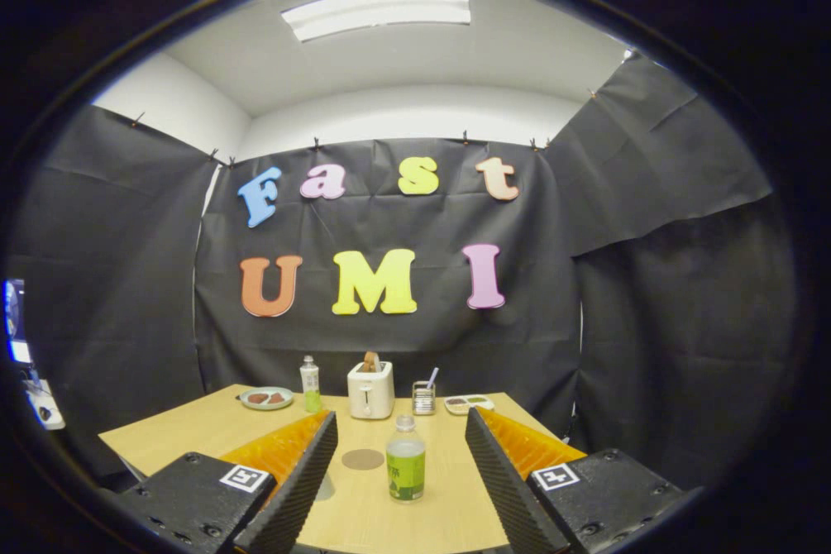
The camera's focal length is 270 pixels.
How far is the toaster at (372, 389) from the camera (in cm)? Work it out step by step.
Real span ≈ 13.4 cm
Endpoints: (348, 391), (394, 389)
Apparent span = sqrt((394 - 348)^2 + (391 - 389)^2) = 46 px
Distance = focal length * real span / apparent span = 270 * 13.4 / 46 = 78.7 cm
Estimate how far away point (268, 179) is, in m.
1.114
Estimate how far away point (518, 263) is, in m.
1.060
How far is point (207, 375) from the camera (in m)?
0.977
